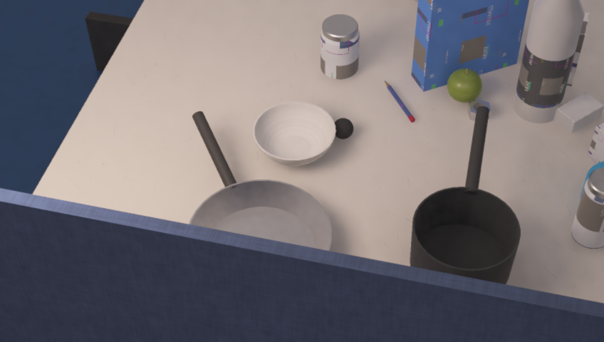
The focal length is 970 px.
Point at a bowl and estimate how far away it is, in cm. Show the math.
Pixel: (294, 132)
Opposite edges: (253, 133), (335, 133)
Size in the image = 335 − 253 = 82 px
Physical size ≈ 14.8 cm
Depth = focal length × physical size ÷ size in the image = 970 × 14.8 ÷ 82 = 175.1 cm
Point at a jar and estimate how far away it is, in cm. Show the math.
Pixel: (340, 46)
Opposite edges: (340, 14), (340, 79)
Size in the image = 79 − 14 = 65 px
Physical size ≈ 12.6 cm
Depth = focal length × physical size ÷ size in the image = 970 × 12.6 ÷ 65 = 188.0 cm
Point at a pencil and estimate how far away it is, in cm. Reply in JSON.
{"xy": [400, 102], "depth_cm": 184.0}
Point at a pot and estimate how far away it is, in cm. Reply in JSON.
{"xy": [466, 224], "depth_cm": 164.2}
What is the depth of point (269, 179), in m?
1.665
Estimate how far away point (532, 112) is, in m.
1.795
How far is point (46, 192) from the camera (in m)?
1.713
